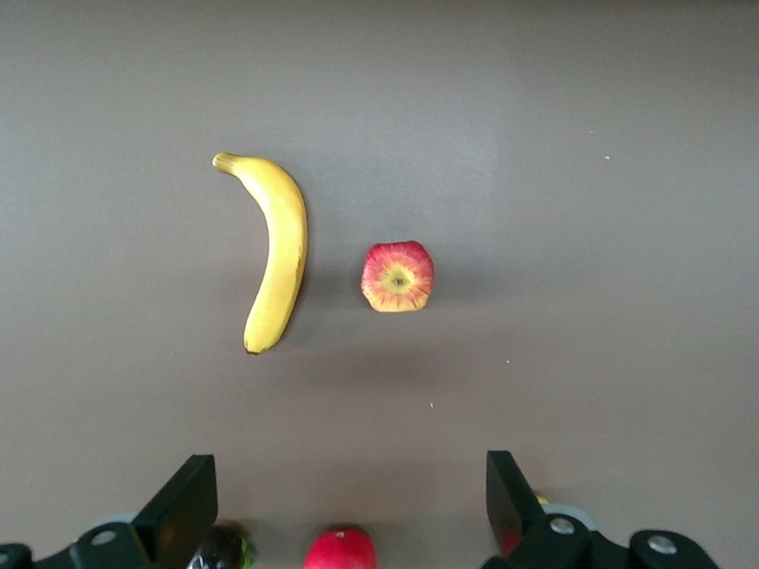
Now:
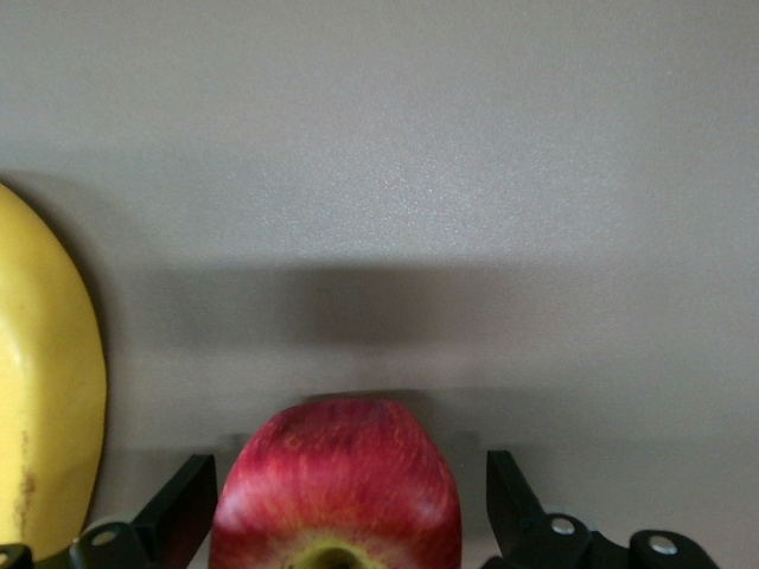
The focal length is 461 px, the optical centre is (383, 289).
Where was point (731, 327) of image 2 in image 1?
[533, 220]
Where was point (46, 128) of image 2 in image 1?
[287, 145]
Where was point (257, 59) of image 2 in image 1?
[365, 121]
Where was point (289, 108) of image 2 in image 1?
[376, 139]
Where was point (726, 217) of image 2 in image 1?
[531, 180]
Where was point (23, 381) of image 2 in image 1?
[298, 229]
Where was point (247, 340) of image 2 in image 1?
[359, 224]
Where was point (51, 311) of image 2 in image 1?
[302, 208]
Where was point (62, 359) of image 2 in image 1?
[305, 225]
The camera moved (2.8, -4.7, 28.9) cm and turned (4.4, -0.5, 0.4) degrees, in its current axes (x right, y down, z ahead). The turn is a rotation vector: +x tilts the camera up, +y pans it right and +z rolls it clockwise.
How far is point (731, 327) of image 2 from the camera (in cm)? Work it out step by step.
In image 1: (533, 220)
Lens distortion: small
Without the rotation = (533, 220) rotated by (-4.4, 0.5, -0.4) degrees = (536, 255)
Shift in x = 536 - 731 = -195 px
Pixels from centre = 536 - 383 = 153 px
Depth = (focal length * move right - pixels from centre * move ahead) / shift = (461 * 2.8 - 153 * 28.9) / (-195) = (1290.8 - 4421.7) / (-195) = -3130.9 / (-195) = 16.1 cm
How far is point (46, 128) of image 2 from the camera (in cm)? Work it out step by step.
In image 1: (287, 145)
Lens distortion: small
Without the rotation = (287, 145) rotated by (-4.4, 0.5, -0.4) degrees = (292, 184)
Shift in x = 292 - 46 = 246 px
Pixels from centre = 292 - 383 = -91 px
Depth = (focal length * move right - pixels from centre * move ahead) / shift = (461 * 2.8 - (-91) * 28.9) / 246 = (1290.8 - (-2629.9)) / 246 = 3920.7 / 246 = 15.9 cm
